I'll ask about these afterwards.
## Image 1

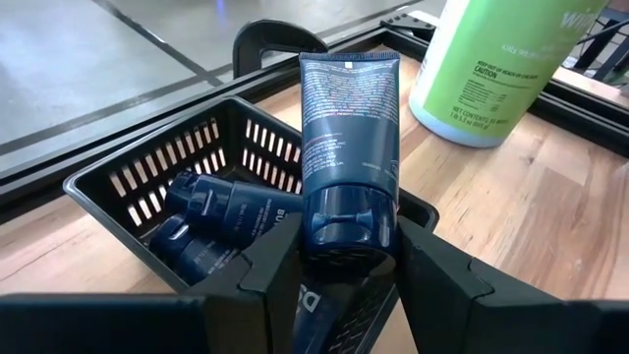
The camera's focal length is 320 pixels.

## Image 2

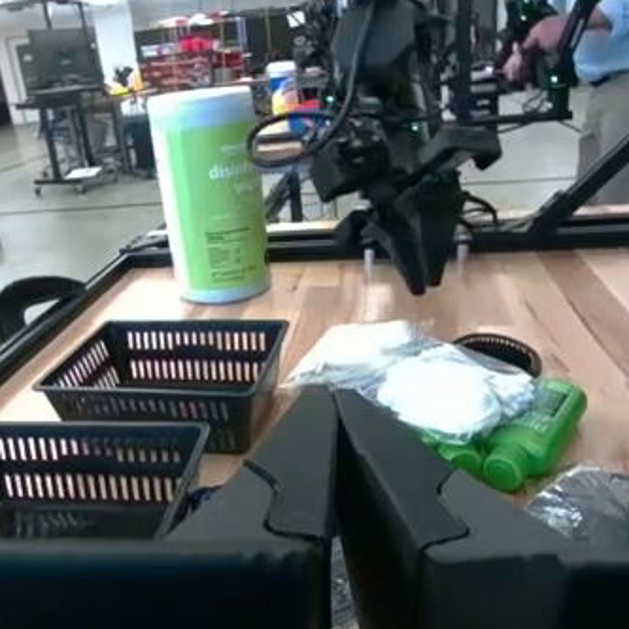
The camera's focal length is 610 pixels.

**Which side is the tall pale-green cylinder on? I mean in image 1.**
Right

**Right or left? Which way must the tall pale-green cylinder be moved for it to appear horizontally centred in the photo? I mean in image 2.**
Right

